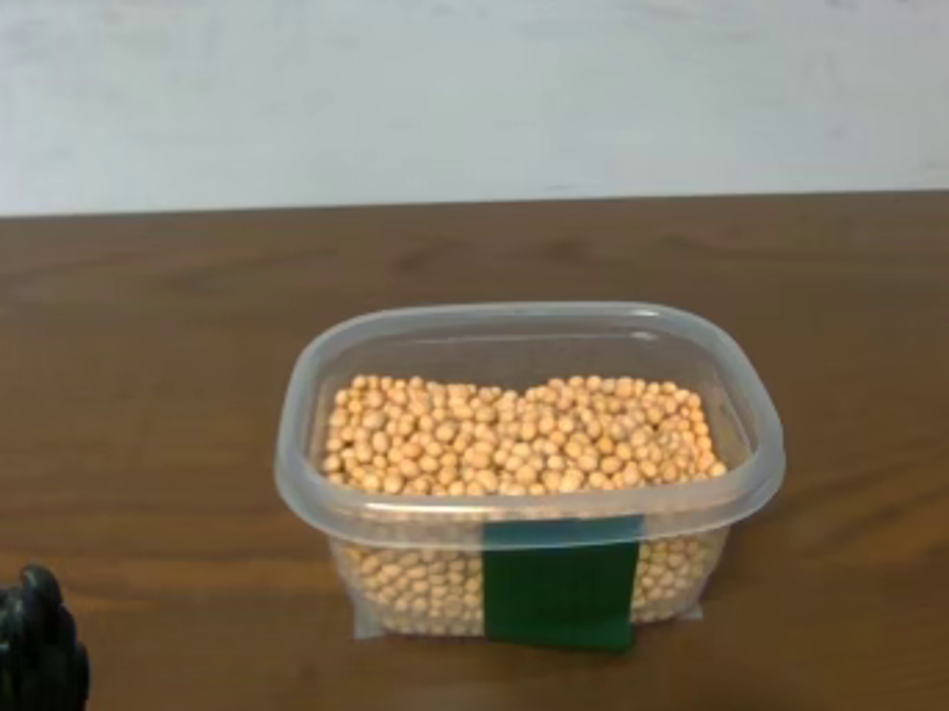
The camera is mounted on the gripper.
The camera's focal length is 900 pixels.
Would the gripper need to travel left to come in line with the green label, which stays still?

No

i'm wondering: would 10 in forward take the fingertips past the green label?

Yes

